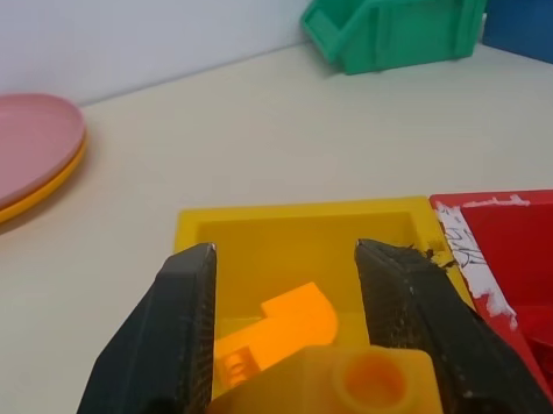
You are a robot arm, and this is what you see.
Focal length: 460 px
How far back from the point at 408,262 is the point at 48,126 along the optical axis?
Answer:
344 mm
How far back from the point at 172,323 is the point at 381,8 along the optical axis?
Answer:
407 mm
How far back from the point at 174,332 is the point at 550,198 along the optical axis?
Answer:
149 mm
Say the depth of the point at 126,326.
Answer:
69 mm
